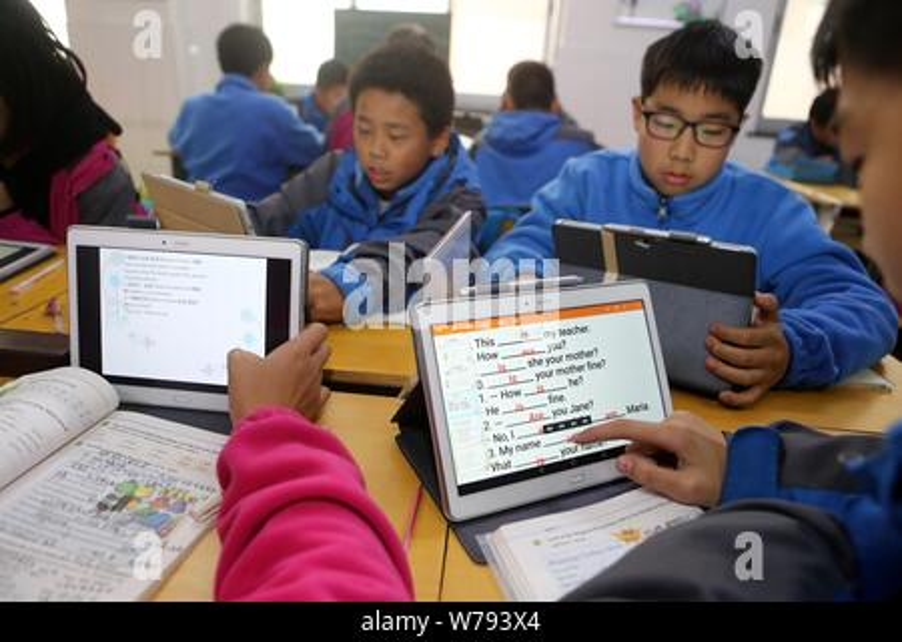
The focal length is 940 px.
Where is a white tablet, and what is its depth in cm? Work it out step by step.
Pixel: (534, 390)
Endpoints: (435, 452), (652, 315)
Apparent span = sqrt((652 - 435)**2 + (452 - 315)**2) = 257 px
Actual span ~ 24.6 cm
Depth = focal length * actual span / apparent span = 940 * 24.6 / 257 = 90.0 cm
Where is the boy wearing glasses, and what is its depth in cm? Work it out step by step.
Pixel: (724, 207)
Endpoints: (636, 99), (848, 372)
Apparent span = sqrt((848 - 636)**2 + (372 - 99)**2) = 346 px
Actual span ~ 49.6 cm
Depth = focal length * actual span / apparent span = 940 * 49.6 / 346 = 134.8 cm
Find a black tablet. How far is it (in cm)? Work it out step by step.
Pixel: (674, 285)
Endpoints: (562, 219), (746, 326)
Apparent span = sqrt((746 - 562)**2 + (326 - 219)**2) = 213 px
Actual span ~ 24.3 cm
Depth = focal length * actual span / apparent span = 940 * 24.3 / 213 = 107.2 cm
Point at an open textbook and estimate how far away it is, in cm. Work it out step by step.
Pixel: (576, 542)
Endpoints: (494, 572), (698, 508)
Apparent span = sqrt((698 - 494)**2 + (572 - 508)**2) = 214 px
Actual span ~ 19.0 cm
Depth = focal length * actual span / apparent span = 940 * 19.0 / 214 = 83.5 cm
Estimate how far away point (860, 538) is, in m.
0.636
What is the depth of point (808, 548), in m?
0.669
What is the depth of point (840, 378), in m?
1.198
